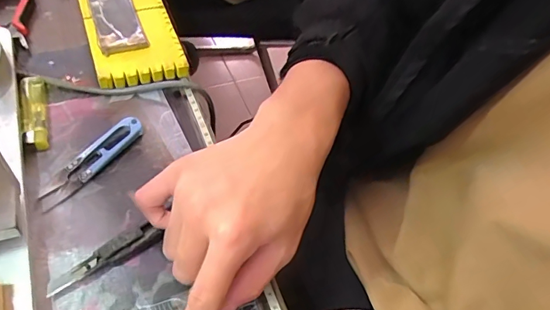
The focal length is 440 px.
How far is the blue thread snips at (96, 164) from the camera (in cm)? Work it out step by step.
Edge pixels: (42, 206), (140, 122)
Actual span ≈ 10.0 cm
Apparent span = √((140 − 42)² + (206 − 122)²) = 129 px
Depth = focal length × actual span ÷ apparent span = 440 × 10.0 ÷ 129 = 34.1 cm
